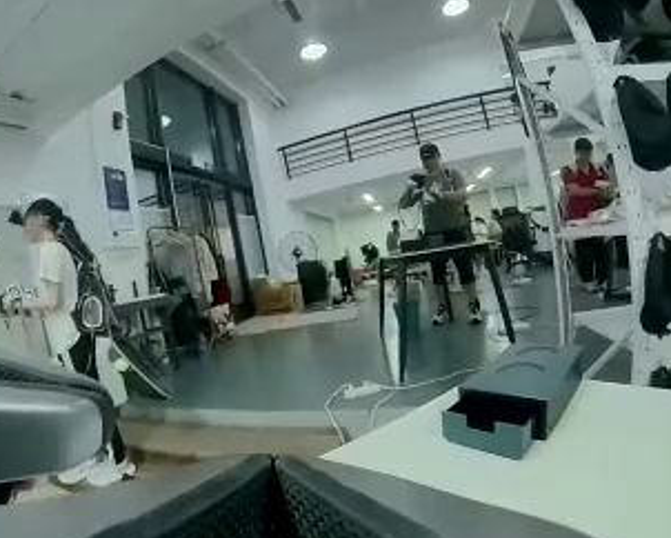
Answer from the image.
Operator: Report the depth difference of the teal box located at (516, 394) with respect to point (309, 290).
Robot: -5.14 m
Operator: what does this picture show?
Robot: a wide view of a busy indoor workspace with several people standing around, seen from behind a dark gripper next to a pale table with an open-drawered box on it.
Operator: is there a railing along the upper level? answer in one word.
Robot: yes
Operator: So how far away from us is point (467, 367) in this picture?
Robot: 1.95 m
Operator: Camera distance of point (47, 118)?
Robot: 2.06 m
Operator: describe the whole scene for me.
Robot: it's a bright, high-ceilinged room with white walls, a grey floor and an upper level with a black railing. a few people are standing around, including one behind a dark table and one in a red top by a white metal rack. up close there's a pale tabletop with a dark box that has its drawer partly open, and a clothes rack and a fan sit further back.
